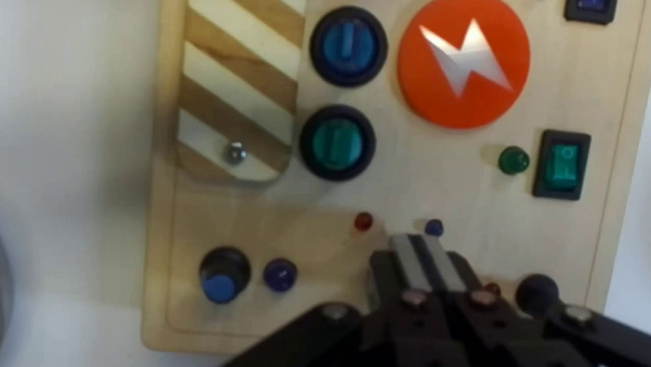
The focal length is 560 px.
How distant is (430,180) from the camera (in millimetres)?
172

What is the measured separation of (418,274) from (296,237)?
0.043 metres

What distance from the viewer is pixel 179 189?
0.165 meters

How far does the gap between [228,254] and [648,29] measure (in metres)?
0.143

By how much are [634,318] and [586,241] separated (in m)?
0.063

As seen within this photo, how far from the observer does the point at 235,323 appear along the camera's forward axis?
17.2cm

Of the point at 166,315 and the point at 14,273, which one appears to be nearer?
the point at 166,315

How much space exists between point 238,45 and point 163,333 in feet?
0.295

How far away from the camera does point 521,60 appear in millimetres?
167

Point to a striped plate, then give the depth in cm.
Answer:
[238,53], 15.6 cm

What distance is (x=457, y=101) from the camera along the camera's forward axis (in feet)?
0.549

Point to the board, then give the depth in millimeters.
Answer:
(425,178), 172 millimeters

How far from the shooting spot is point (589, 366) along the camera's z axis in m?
0.098

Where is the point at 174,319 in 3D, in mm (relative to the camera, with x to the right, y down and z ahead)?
(-47, 42, 170)

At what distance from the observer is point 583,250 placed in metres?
0.180

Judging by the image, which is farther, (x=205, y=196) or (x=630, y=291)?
(x=630, y=291)

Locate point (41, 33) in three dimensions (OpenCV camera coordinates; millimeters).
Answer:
(-93, -49, 183)

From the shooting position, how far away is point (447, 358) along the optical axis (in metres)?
0.100

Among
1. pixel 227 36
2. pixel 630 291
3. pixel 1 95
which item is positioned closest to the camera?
pixel 227 36
